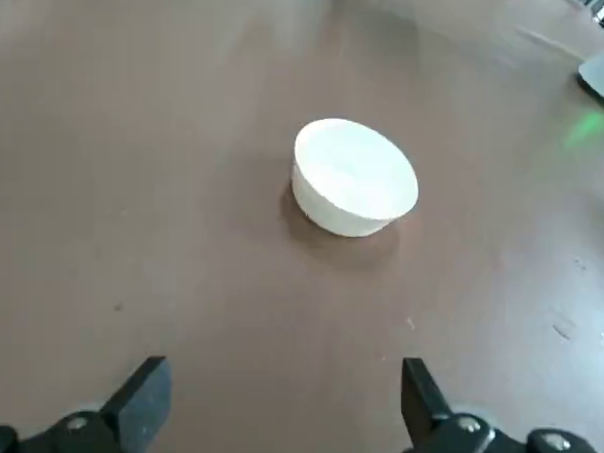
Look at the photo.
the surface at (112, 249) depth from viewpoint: 281 mm
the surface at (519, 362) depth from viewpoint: 334 mm
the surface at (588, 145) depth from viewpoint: 641 mm
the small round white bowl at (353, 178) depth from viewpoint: 398 mm
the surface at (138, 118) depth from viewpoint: 362 mm
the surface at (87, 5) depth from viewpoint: 435 mm
